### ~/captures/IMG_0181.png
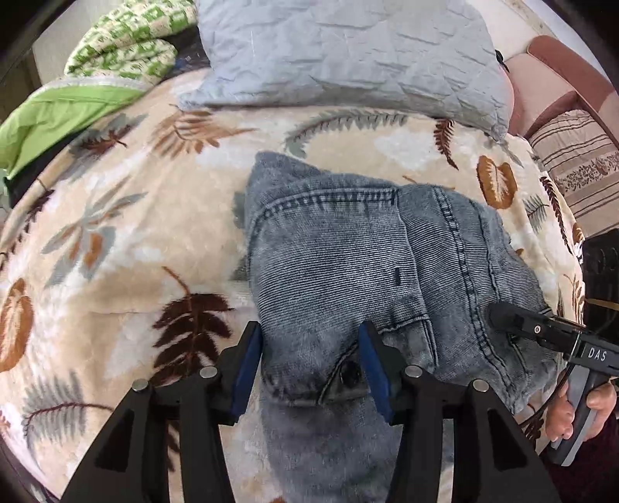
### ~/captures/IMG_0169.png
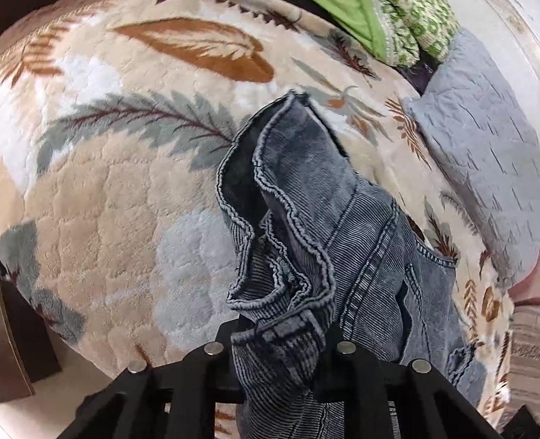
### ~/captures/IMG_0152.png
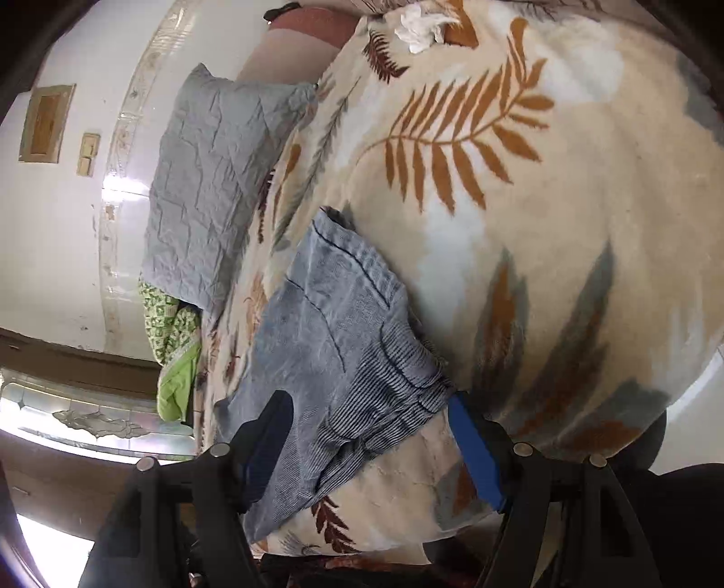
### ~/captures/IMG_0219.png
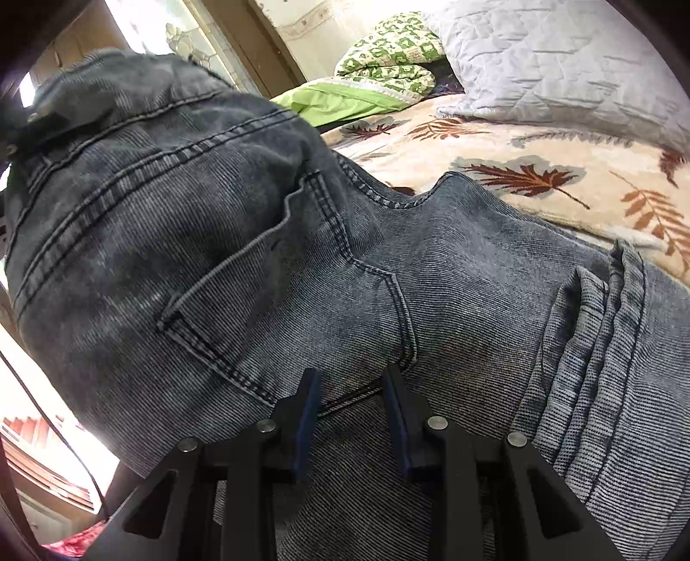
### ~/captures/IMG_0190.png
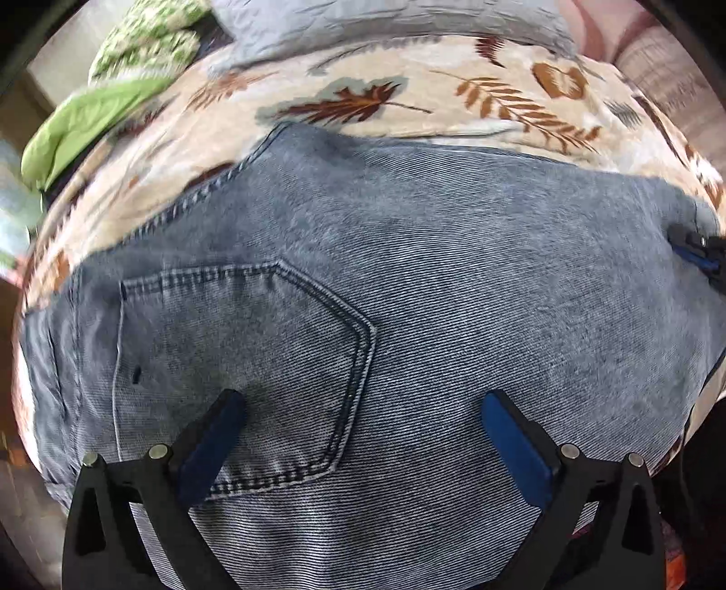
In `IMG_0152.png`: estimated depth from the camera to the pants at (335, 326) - 184mm.
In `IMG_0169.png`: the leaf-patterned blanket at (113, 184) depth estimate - 122mm.
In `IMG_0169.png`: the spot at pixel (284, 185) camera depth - 125mm.
